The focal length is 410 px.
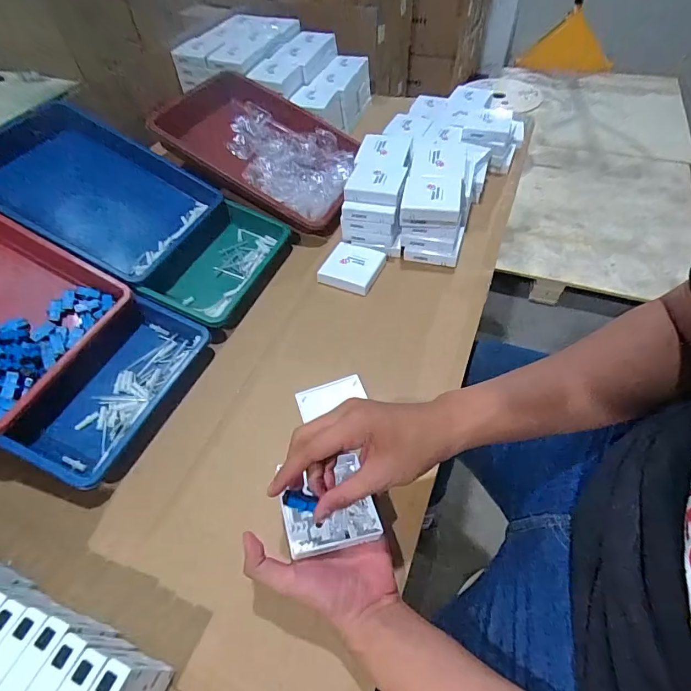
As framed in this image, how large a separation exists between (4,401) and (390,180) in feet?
1.944

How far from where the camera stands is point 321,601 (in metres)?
0.343

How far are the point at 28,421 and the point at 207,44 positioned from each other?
77.0 cm

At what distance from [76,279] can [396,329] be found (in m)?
0.454

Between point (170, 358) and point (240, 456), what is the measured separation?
0.579 feet

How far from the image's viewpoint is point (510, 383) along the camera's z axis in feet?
1.236

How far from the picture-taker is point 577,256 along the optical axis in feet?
5.241

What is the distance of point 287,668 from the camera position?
1.188ft

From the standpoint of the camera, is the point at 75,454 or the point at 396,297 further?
the point at 396,297

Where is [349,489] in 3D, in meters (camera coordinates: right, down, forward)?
(0.003, 0.119, 0.336)

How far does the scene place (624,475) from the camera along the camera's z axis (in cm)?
34.1

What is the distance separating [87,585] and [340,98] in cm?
93.0

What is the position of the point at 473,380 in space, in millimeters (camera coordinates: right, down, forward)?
(169, 46, 537)

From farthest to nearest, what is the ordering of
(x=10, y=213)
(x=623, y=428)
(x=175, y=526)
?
(x=10, y=213) → (x=175, y=526) → (x=623, y=428)

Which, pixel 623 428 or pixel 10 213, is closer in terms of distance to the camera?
pixel 623 428

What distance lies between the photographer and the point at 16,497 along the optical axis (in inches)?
18.32

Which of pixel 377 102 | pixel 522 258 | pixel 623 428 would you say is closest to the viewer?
pixel 623 428

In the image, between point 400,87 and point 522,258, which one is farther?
point 400,87

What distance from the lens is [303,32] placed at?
85.2 cm

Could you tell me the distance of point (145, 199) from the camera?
660mm

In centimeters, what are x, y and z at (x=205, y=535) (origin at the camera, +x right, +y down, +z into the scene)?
(-15.3, 20.7, 44.4)

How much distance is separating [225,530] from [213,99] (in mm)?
738

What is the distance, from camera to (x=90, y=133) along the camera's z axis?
62.6cm
